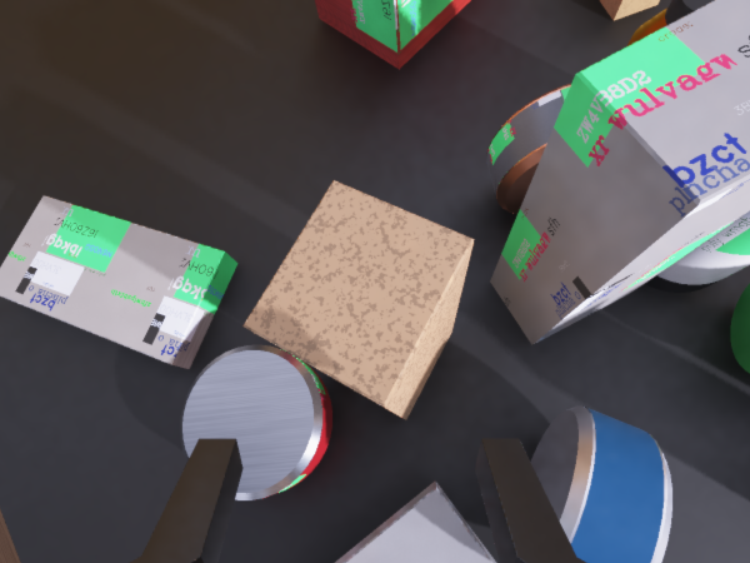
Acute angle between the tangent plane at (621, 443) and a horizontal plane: 44°
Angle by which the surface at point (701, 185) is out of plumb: 90°
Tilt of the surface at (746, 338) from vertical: 0°
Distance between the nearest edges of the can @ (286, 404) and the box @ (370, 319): 0.5cm
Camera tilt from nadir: 21°
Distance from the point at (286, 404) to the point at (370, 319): 12.1cm
